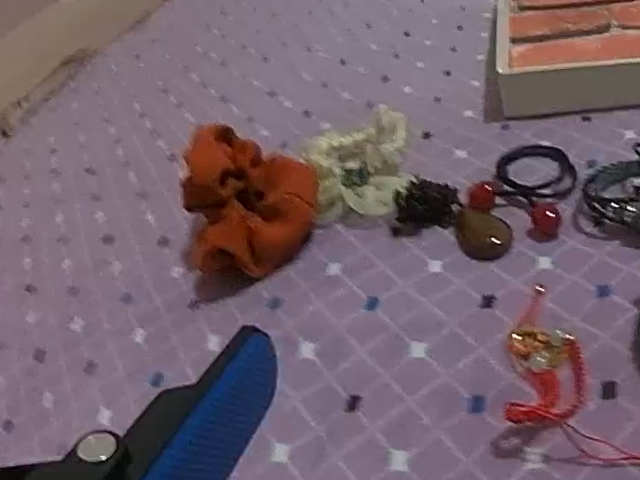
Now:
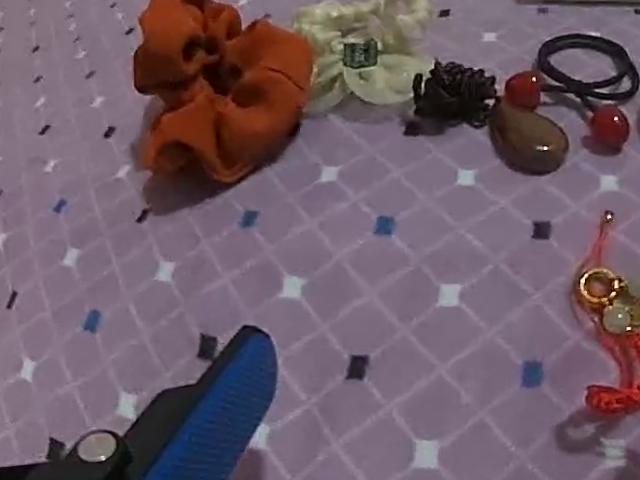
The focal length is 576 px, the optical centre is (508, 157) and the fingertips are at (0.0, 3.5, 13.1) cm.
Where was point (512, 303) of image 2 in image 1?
[462, 354]
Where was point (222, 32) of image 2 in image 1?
[247, 163]
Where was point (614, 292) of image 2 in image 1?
[538, 343]
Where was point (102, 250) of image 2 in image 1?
[163, 329]
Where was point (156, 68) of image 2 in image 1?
[200, 195]
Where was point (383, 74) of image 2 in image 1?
[373, 191]
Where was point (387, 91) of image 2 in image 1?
[376, 205]
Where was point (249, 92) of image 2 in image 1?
[271, 210]
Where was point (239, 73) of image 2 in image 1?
[263, 195]
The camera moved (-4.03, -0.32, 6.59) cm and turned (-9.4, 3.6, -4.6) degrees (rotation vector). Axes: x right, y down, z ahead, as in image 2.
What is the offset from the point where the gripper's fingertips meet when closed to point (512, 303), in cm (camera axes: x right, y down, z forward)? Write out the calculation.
In image 1: (462, 354)
Lens distortion: small
Without the rotation = (462, 354) rotated by (9.4, -3.6, 4.6) degrees = (416, 249)
Disparity in x = 416 − 512 = -96 px
Pixels from centre = 416 − 508 = -92 px
Depth = (focal length × move right − pixels from centre × move ahead) ÷ disparity = (576 × (-4.03) − (-92) × 6.59) ÷ (-96) = (-2321.28 − (-606.28)) ÷ (-96) = -1715 ÷ (-96) = 17.9 cm
Right of the camera = (x − centre x) × depth ÷ focal length = (512 − 508) × 17.9 ÷ 576 = 0.1 cm
Down from the camera = (y − centre y) × depth ÷ focal length = (303 − 157) × 17.9 ÷ 576 = 4.5 cm
Offset = (right, down, depth) − fingertips = (0.1, 4.5, 17.9) − (0.0, 3.5, 13.1) = (0.1, 1.0, 4.8) cm
Between the fingers? no
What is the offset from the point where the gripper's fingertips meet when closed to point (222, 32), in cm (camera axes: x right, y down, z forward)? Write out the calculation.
In image 1: (247, 163)
Lens distortion: too large to triangulate
Depth by eye ≈ 22.4 cm
Right of the camera ≈ -12.5 cm
Down from the camera ≈ -5.5 cm
Offset = (right, down, depth) − fingertips = (-12.5, -5.5, 22.4) − (0.0, 3.5, 13.1) = (-12.5, -9.0, 9.3) cm
Between the fingers? no
